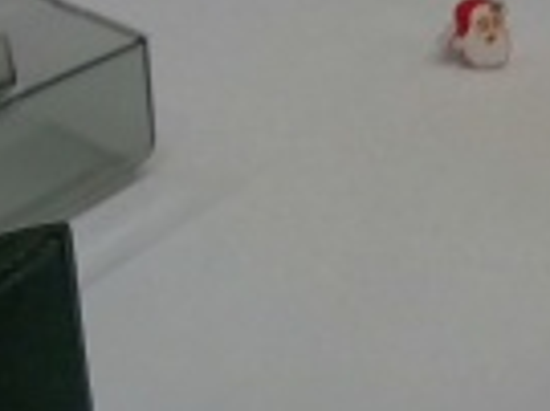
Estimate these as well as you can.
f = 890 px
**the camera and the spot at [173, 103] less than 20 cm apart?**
No

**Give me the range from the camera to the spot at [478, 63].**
Approximately 32.3 cm

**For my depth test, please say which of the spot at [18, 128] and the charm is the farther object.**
The charm

